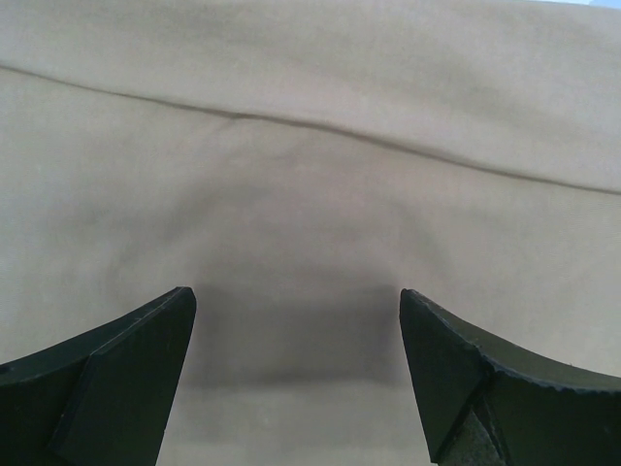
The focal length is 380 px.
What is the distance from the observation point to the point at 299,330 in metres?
0.159

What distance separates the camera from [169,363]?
0.403 feet

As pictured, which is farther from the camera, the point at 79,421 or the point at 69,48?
the point at 69,48

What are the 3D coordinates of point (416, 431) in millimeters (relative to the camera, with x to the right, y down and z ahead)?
(44, 86, 165)

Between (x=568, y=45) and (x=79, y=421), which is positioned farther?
(x=568, y=45)

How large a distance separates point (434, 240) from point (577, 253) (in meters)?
0.064

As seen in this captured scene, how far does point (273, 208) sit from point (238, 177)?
0.019m

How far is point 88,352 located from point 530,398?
8.9 cm

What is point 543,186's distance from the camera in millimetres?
159

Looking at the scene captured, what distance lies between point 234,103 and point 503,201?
118mm

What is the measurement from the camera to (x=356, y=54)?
0.503 ft

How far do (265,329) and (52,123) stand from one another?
118 mm

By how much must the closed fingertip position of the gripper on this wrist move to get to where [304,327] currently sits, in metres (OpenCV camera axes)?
(0.003, 0.014, 0.011)

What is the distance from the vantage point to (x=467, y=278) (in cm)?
16.0

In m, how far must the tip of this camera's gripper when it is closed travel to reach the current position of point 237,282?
0.026

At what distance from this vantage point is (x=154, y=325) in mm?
111

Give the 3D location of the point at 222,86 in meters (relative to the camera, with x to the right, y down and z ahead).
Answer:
(-0.038, -0.060, 0.150)

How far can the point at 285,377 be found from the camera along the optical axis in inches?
6.32

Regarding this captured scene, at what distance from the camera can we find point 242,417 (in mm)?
161

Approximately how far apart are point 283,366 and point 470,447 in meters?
0.090

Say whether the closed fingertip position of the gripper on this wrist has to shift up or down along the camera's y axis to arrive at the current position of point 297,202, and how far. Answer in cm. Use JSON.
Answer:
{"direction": "up", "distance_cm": 3.8}

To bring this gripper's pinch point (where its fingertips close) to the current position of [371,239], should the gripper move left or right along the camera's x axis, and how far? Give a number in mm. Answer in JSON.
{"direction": "right", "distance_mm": 31}

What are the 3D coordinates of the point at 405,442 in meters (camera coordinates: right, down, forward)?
(0.039, 0.090, 0.165)

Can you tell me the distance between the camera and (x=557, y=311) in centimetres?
16.2

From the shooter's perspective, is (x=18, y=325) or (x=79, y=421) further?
(x=18, y=325)
